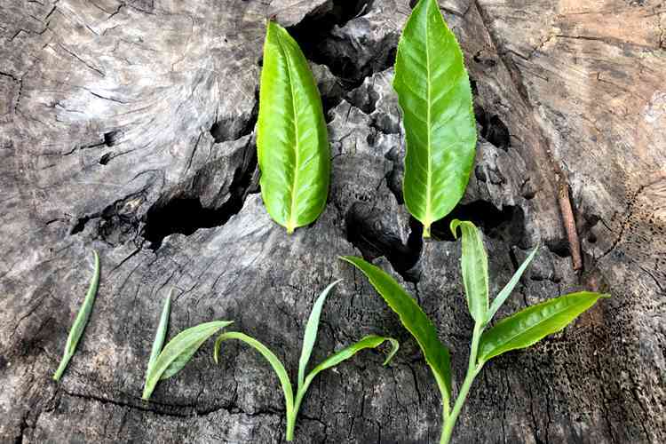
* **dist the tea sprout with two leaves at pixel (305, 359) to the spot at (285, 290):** 26 millimeters
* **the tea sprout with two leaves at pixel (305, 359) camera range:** 279 millimeters
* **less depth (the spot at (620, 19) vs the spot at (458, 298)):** the spot at (458, 298)
